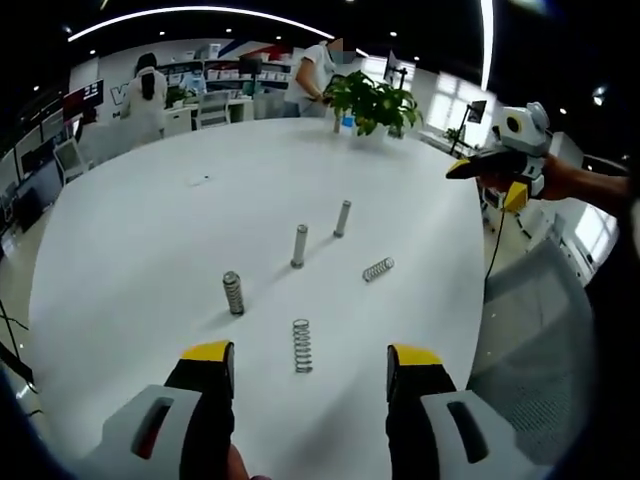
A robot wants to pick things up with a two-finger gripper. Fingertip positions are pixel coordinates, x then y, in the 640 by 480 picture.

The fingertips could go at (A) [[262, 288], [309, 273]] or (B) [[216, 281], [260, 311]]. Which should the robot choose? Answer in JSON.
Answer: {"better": "B", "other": "misses"}

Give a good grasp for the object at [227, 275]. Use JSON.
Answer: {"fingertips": [[217, 301], [254, 293]]}

